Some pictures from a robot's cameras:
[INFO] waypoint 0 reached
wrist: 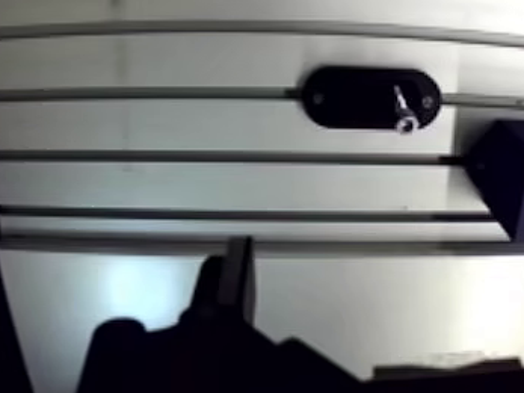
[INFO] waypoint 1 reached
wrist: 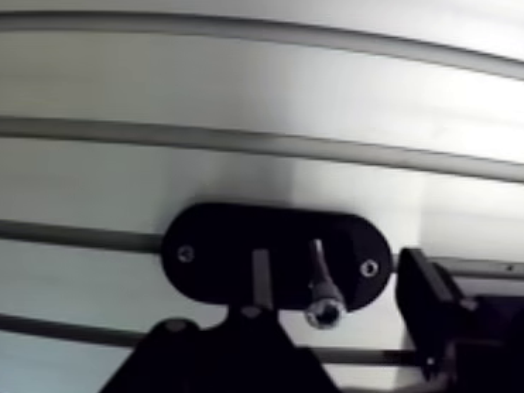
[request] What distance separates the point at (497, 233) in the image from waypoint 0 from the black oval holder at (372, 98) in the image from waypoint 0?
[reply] ~17.5 centimetres
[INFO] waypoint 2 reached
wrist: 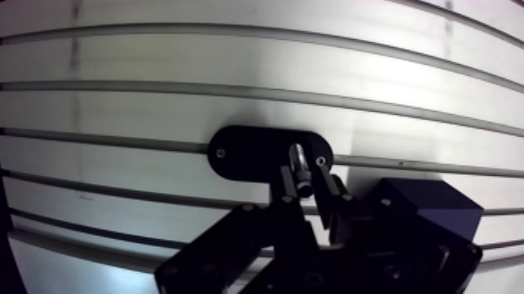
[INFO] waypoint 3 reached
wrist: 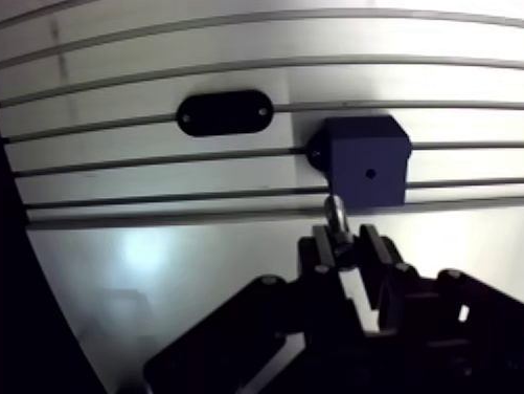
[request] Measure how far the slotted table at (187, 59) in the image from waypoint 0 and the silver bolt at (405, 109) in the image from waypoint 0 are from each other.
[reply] Looks like 16.0 centimetres.
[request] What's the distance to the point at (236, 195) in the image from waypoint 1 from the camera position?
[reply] Depth: 24.1 centimetres.
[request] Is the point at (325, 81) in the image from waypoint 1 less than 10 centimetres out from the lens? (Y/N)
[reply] N.
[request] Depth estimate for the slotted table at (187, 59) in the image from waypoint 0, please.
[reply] That's 41.3 centimetres.
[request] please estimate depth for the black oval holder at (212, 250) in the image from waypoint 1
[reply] It's 23.5 centimetres away.
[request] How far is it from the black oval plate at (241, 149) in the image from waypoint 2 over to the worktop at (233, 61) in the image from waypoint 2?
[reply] The distance is about 7.0 centimetres.
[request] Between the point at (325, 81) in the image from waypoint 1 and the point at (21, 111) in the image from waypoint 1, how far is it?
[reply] They're about 13.9 centimetres apart.
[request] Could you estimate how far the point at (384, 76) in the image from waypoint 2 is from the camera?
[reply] Somewhere near 23.4 centimetres.
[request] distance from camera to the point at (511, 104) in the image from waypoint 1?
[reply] Its depth is about 23.9 centimetres.
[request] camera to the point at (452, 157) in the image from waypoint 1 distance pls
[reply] Approximately 24.7 centimetres.
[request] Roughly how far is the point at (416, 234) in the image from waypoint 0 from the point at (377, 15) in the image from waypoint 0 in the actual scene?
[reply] That's roughly 18.5 centimetres.
